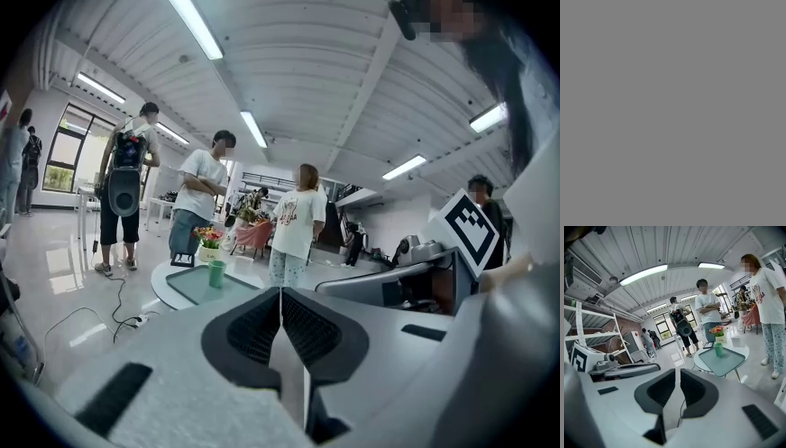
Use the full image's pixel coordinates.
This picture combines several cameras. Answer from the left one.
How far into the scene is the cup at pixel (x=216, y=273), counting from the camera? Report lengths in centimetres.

About 47.5cm from the camera.

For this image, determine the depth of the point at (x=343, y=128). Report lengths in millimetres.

Maybe 1997mm.

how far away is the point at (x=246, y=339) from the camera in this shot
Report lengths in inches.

The camera is 2.5in from the point at (x=246, y=339).

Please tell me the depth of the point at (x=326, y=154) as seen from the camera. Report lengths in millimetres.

Roughly 3121mm from the viewpoint.

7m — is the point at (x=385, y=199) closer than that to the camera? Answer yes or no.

Yes

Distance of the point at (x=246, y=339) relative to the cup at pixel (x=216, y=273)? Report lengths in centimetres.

That's roughly 48.2cm.

